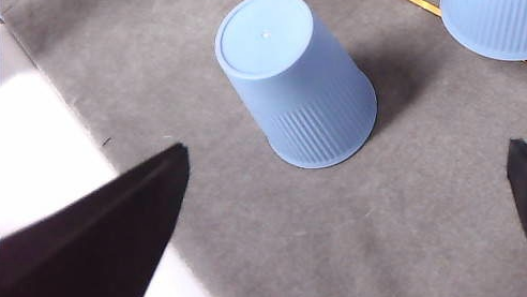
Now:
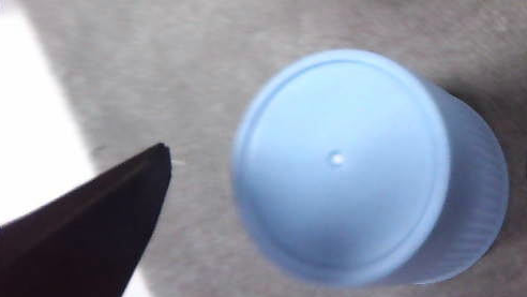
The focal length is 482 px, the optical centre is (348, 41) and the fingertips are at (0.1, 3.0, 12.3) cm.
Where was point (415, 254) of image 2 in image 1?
[298, 61]
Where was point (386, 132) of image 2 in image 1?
[288, 20]
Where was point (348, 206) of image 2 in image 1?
[269, 50]
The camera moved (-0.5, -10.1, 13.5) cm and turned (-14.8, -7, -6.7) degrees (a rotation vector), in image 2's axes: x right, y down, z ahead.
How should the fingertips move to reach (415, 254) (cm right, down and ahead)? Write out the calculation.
In image 1: (298, 61)
Lens distortion: small
Without the rotation = (298, 61) rotated by (14.8, 7, 6.7) degrees = (362, -67)
Shift in y = -67 - 254 = -321 px
Pixels from centre = -67 - 41 = -108 px
Depth = (focal length * move down - pixels from centre * move ahead) / shift = (482 * (-10.1) - (-108) * 13.5) / (-321) = (-4868.2 - (-1458)) / (-321) = -3410.2 / (-321) = 10.6 cm
Right of the camera = (x - centre x) * depth / focal length = (415 - 348) * 10.6 / 482 = 1.5 cm
Down from the camera = (y - centre y) * depth / focal length = (254 - 41) * 10.6 / 482 = 4.7 cm
From the fingertips = (right, down, depth) - fingertips = (1.5, 4.7, 10.6) - (0.1, 3.0, 12.3) = (1.4, 1.7, -1.7) cm
Would closing now pinch that exact spot? yes
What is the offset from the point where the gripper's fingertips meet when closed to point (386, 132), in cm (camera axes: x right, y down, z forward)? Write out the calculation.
In image 1: (288, 20)
Lens distortion: small
Without the rotation = (288, 20) rotated by (14.8, 7, 6.7) degrees = (356, -112)
Shift in y = -112 - 132 = -244 px
Pixels from centre = -112 - 41 = -153 px
Depth = (focal length * move down - pixels from centre * move ahead) / shift = (482 * (-10.1) - (-153) * 13.5) / (-244) = (-4868.2 - (-2065.5)) / (-244) = -2802.7 / (-244) = 11.5 cm
Right of the camera = (x - centre x) * depth / focal length = (386 - 348) * 11.5 / 482 = 0.9 cm
Down from the camera = (y - centre y) * depth / focal length = (132 - 41) * 11.5 / 482 = 2.2 cm
From the fingertips = (right, down, depth) - fingertips = (0.9, 2.2, 11.5) - (0.1, 3.0, 12.3) = (0.8, -0.8, -0.8) cm
Would closing now pinch that exact spot? maybe
